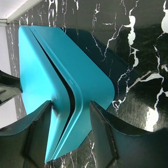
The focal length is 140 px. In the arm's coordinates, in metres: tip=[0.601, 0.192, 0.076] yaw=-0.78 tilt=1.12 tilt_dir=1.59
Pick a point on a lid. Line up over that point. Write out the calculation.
Lid: pixel (35, 66)
Going straight down, the gripper lands at: (70, 103)
Error right in the image ≈ -0.065 m
Error up in the image ≈ 0.037 m
Image right, in the arm's axes = (cos(yaw), sin(yaw)) = (cos(-0.78), sin(-0.78)) = (0.711, -0.703)
Image up, in the arm's axes = (-sin(yaw), cos(yaw)) = (0.703, 0.711)
Move = error right × image right + error up × image up = -0.065 × (0.711, -0.703) + 0.037 × (0.703, 0.711) = (-0.020, 0.072) m
Target = tip + move = (0.601, 0.192) + (-0.020, 0.072) = (0.581, 0.264) m
Distance to move = √((-0.020)² + 0.072²) = 0.075 m
Lined up before the move (within 0.02 m)? 0.075 ≥ 0.02, so no
